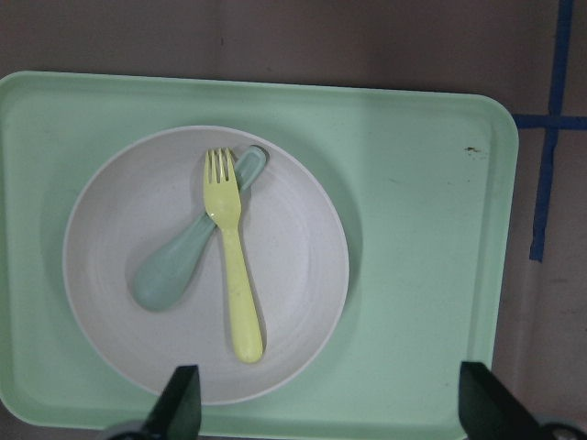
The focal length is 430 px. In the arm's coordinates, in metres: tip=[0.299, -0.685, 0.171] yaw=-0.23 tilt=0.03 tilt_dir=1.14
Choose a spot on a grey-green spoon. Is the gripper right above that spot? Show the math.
Grey-green spoon: pixel (161, 279)
Going straight down, the gripper lands at: (312, 282)
Gap right in the image: about -0.112 m
Gap up in the image: about 0.006 m
Image right, in the arm's axes = (cos(yaw), sin(yaw)) = (cos(-0.23), sin(-0.23)) = (0.974, -0.228)
Image up, in the arm's axes = (-sin(yaw), cos(yaw)) = (0.228, 0.974)
Move = gap right * image right + gap up * image up = -0.112 * (0.974, -0.228) + 0.006 * (0.228, 0.974) = (-0.108, 0.031) m
New position = tip + move = (0.299, -0.685) + (-0.108, 0.031) = (0.191, -0.654) m
Distance to move = sqrt((-0.108)^2 + 0.031^2) = 0.112 m
Lined up (within 0.02 m)? 0.112 >= 0.02, so no
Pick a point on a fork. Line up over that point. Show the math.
Fork: pixel (221, 192)
Going straight down, the gripper lands at: (312, 282)
Gap right in the image: about -0.063 m
Gap up in the image: about 0.070 m
Image right, in the arm's axes = (cos(yaw), sin(yaw)) = (cos(-0.23), sin(-0.23)) = (0.974, -0.228)
Image up, in the arm's axes = (-sin(yaw), cos(yaw)) = (0.228, 0.974)
Move = gap right * image right + gap up * image up = -0.063 * (0.974, -0.228) + 0.070 * (0.228, 0.974) = (-0.045, 0.083) m
New position = tip + move = (0.299, -0.685) + (-0.045, 0.083) = (0.254, -0.602) m
Distance to move = sqrt((-0.045)^2 + 0.083^2) = 0.094 m
Lined up before the move (within 0.02 m)? 0.094 >= 0.02, so no
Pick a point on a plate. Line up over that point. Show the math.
Plate: pixel (143, 196)
Going straight down, the gripper lands at: (312, 282)
Gap right in the image: about -0.121 m
Gap up in the image: about 0.067 m
Image right, in the arm's axes = (cos(yaw), sin(yaw)) = (cos(-0.23), sin(-0.23)) = (0.974, -0.228)
Image up, in the arm's axes = (-sin(yaw), cos(yaw)) = (0.228, 0.974)
Move = gap right * image right + gap up * image up = -0.121 * (0.974, -0.228) + 0.067 * (0.228, 0.974) = (-0.103, 0.093) m
New position = tip + move = (0.299, -0.685) + (-0.103, 0.093) = (0.196, -0.592) m
Distance to move = sqrt((-0.103)^2 + 0.093^2) = 0.139 m
Lined up before the move (within 0.02 m)? 0.139 >= 0.02, so no
